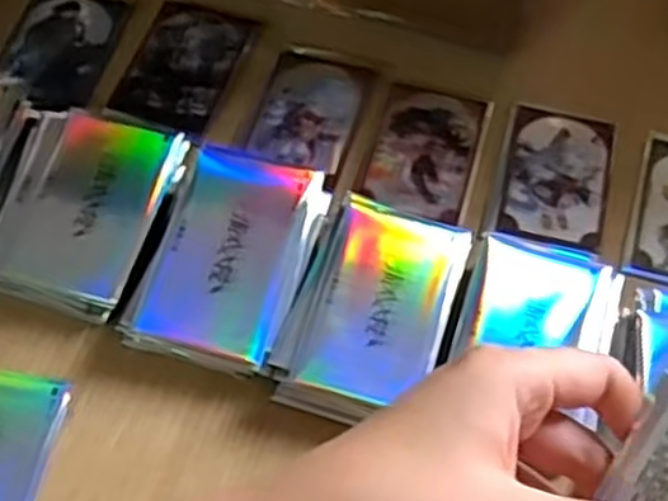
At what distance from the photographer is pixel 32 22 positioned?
1.724 feet

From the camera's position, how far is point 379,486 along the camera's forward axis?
0.227 m

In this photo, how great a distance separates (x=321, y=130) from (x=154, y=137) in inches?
3.58

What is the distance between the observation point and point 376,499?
22.4 cm

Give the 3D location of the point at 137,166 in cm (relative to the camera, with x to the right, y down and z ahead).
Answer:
(-9.4, -3.9, 44.1)

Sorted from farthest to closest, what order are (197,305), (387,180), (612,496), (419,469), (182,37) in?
(182,37) → (387,180) → (197,305) → (612,496) → (419,469)

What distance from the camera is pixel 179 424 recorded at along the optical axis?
0.396 m

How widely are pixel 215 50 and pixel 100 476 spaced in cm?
25.1

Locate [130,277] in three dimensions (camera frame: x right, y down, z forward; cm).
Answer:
(-9.4, 1.3, 41.9)

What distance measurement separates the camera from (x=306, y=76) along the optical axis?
0.508 m

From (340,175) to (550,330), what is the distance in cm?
13.7

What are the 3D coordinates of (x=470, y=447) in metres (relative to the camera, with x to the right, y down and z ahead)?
(0.037, 0.054, 0.237)

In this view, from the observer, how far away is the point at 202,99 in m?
0.500

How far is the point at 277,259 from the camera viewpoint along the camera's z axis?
0.411 meters

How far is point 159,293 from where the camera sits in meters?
0.408

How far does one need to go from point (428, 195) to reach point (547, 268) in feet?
0.265

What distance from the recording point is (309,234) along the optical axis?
417 mm

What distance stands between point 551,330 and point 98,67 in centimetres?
28.6

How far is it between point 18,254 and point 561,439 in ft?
0.904

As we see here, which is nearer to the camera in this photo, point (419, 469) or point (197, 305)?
point (419, 469)

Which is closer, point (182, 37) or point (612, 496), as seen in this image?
point (612, 496)

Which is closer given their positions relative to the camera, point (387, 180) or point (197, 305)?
point (197, 305)

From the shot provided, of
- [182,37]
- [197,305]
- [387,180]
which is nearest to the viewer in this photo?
[197,305]
